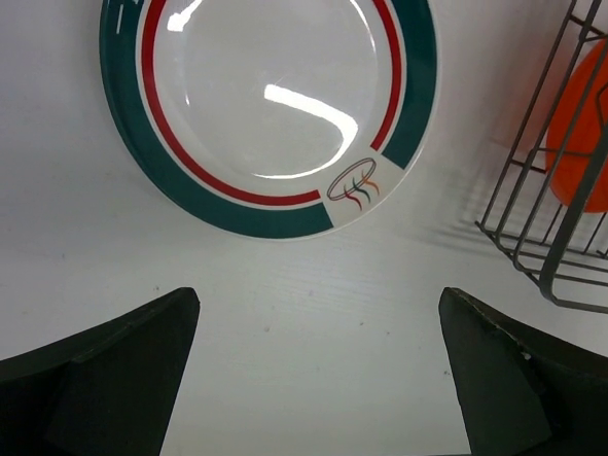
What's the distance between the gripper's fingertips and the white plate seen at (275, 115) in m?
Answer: 0.152 m.
